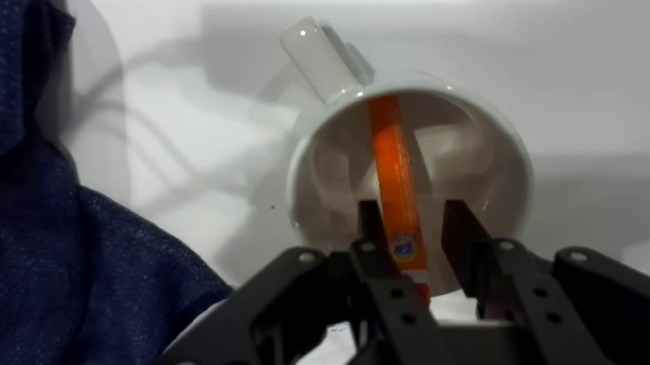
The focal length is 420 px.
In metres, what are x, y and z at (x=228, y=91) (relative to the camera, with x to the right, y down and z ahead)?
(-0.057, -0.054, 0.249)

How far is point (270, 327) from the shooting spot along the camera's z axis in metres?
0.10

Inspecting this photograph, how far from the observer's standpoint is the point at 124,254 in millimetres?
287

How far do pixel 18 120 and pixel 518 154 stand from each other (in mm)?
230

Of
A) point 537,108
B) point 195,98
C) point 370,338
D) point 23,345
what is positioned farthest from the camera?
point 23,345

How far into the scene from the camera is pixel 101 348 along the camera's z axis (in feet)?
1.07

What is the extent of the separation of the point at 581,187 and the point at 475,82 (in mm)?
93

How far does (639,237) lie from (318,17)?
236 mm

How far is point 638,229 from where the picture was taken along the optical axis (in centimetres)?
25.6

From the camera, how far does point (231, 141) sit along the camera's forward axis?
26.2 centimetres

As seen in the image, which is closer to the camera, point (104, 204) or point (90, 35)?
point (90, 35)

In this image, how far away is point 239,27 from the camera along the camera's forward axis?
0.766 feet

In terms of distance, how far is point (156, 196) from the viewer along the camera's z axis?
0.935ft

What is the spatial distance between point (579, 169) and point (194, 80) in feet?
0.76

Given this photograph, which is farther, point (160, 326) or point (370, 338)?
point (160, 326)

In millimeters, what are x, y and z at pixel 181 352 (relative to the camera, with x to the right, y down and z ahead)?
(-29, 35, 86)

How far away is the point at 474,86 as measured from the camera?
0.759 ft

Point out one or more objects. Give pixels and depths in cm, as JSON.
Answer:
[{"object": "slim orange-red marker", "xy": [393, 163], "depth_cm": 19.5}]
